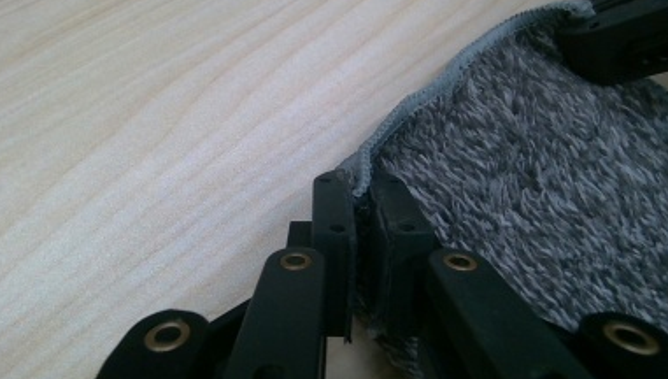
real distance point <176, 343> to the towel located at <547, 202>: 9.3cm.
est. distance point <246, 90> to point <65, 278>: 8.1cm.
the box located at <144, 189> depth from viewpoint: Not in this picture.
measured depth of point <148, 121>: 12.7cm.
